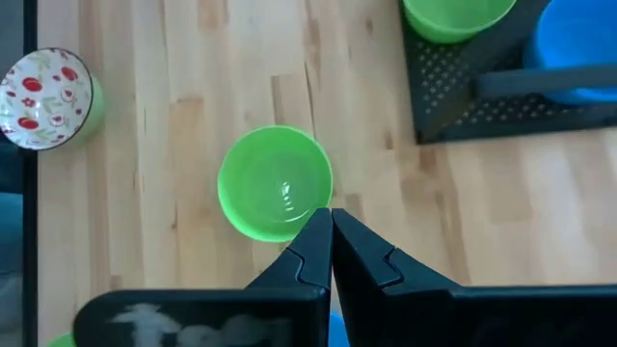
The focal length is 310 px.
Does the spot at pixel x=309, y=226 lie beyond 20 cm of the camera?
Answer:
nope
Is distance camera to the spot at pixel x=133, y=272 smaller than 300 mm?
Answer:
nope
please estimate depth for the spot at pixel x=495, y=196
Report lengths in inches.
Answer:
13.2 in
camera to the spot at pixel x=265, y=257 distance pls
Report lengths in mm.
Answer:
355 mm
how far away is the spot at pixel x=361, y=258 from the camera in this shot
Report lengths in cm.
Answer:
7.0 cm
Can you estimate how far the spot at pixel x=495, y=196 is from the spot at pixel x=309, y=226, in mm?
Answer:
318 mm
